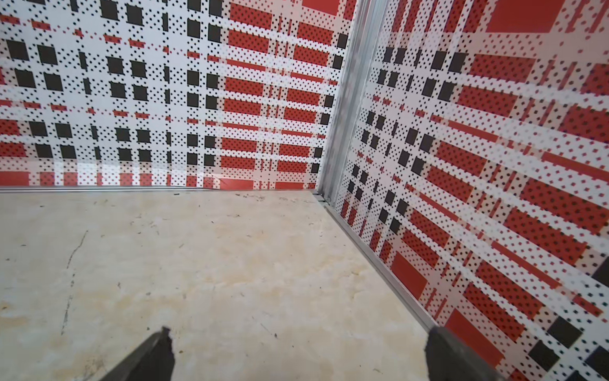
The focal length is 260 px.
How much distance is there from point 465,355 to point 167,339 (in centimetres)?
9.7

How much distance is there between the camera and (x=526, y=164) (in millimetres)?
296

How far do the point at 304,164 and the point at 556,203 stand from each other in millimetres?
414

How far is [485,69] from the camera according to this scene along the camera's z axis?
334 millimetres

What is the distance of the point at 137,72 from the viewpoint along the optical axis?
16.40 inches

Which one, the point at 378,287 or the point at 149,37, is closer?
the point at 378,287

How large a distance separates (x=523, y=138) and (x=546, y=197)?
0.063m

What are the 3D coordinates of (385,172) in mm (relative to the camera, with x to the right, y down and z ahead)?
(146, -29, 486)

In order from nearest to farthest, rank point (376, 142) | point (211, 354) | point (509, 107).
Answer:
point (211, 354)
point (509, 107)
point (376, 142)

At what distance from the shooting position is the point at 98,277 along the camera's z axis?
26.6 cm

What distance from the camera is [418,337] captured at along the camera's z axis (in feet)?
0.958

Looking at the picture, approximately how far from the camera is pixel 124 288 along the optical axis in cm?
26.3

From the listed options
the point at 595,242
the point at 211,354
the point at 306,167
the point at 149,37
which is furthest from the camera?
the point at 306,167

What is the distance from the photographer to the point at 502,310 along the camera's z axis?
313 millimetres

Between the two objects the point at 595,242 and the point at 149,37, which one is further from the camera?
the point at 149,37

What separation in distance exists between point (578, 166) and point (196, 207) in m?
0.467

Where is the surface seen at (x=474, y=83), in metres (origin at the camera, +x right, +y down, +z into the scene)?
(0.213, -0.124, 0.346)

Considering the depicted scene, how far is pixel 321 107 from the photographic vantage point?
56.2 cm

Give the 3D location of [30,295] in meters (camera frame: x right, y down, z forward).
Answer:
(-0.257, 0.092, 0.234)

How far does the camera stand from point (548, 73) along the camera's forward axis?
0.280 m

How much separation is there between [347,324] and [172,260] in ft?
0.710

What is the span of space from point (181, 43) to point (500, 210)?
50.2 cm
